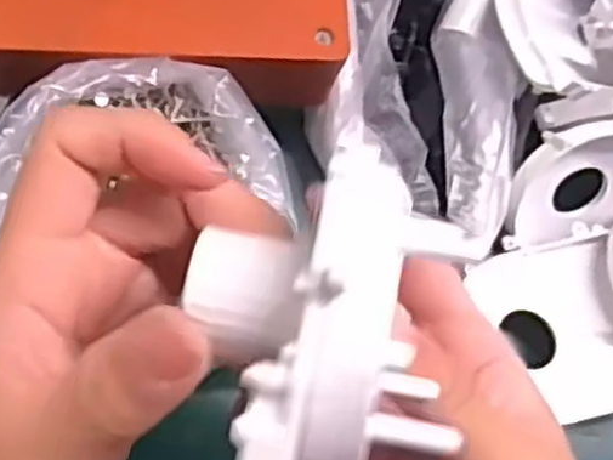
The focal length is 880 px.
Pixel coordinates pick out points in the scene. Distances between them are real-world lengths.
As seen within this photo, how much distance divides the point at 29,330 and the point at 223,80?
0.15 m

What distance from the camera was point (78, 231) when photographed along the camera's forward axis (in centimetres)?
19.5

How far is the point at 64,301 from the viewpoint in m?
0.19

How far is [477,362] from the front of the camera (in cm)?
25.3

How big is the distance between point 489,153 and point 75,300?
0.704 ft

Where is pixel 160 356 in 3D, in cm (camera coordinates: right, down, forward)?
(-2.7, 2.3, 16.0)

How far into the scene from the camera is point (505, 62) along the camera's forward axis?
38.3cm

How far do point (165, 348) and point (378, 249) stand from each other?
0.141 feet

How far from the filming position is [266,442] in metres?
0.14

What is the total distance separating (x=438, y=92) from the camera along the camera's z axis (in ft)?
1.25

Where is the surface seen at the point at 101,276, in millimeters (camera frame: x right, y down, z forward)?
(-47, 11, 198)

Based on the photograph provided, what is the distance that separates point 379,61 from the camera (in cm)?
37.7

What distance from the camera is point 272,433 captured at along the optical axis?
0.14 metres

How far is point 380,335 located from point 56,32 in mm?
215

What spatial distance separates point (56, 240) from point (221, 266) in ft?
0.13

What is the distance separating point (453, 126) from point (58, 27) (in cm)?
16.3

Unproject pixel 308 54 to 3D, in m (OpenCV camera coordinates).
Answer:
(0.001, -0.068, 0.339)

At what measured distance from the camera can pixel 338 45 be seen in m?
0.34
